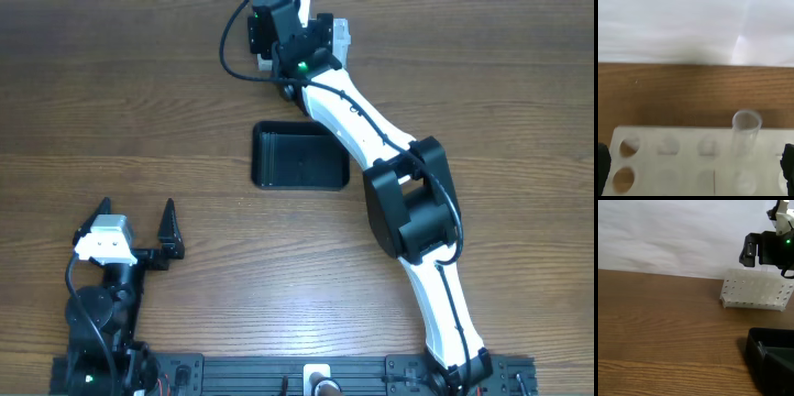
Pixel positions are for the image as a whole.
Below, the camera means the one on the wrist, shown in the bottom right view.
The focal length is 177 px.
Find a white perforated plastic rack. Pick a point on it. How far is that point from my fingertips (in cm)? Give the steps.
Where the fingertips would meet: pixel (675, 363), depth ≈ 9.7 cm
White perforated plastic rack: pixel (757, 293), depth ≈ 47.0 cm
Forward = object depth − fingertip depth = 47.0 − 9.7 = 37.3 cm
Right of the fingertips ≈ 22.0 cm
Down from the fingertips ≈ -5.0 cm
Distance = √(forward² + right² + down²) = √(37.3² + 22.0² + (-5.0)²) = 43.6 cm
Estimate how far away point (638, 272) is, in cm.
62.6
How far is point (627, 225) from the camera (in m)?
0.555
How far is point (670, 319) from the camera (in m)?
0.414
